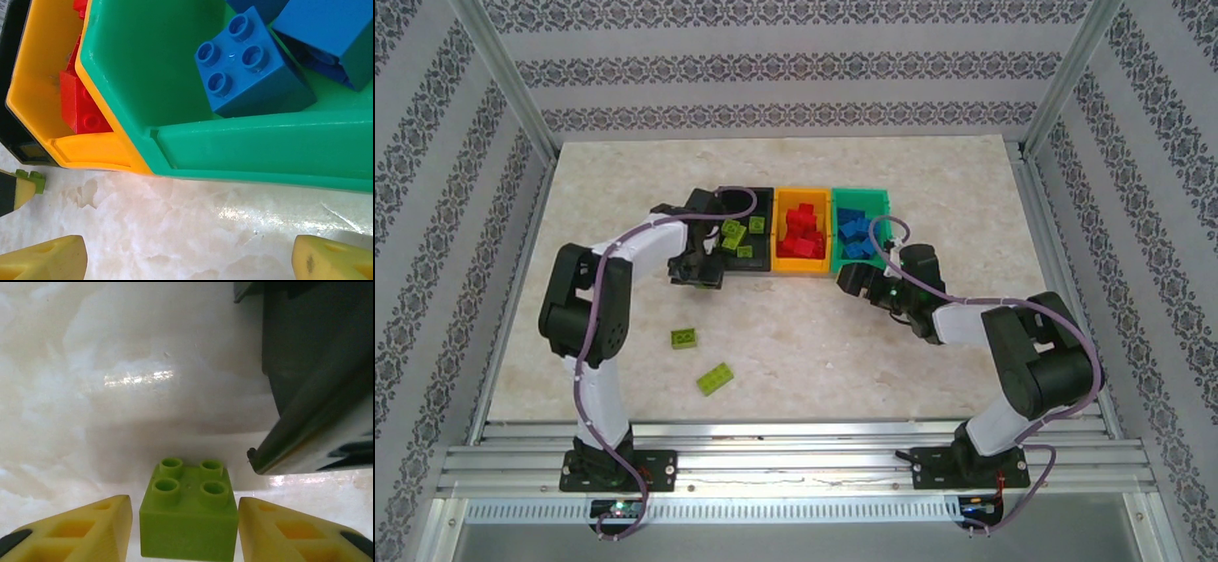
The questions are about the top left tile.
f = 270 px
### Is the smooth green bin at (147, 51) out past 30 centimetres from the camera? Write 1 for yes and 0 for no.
0

